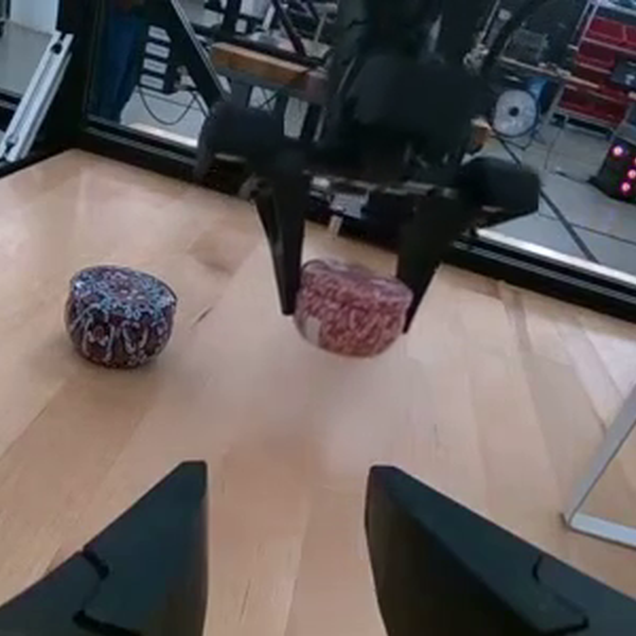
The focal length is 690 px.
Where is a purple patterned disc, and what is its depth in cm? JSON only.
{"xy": [121, 304], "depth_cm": 37.2}
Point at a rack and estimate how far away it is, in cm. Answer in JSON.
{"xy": [626, 32], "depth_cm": 386.3}
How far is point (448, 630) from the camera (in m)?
0.076
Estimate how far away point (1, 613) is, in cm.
6.3
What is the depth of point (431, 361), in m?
0.498
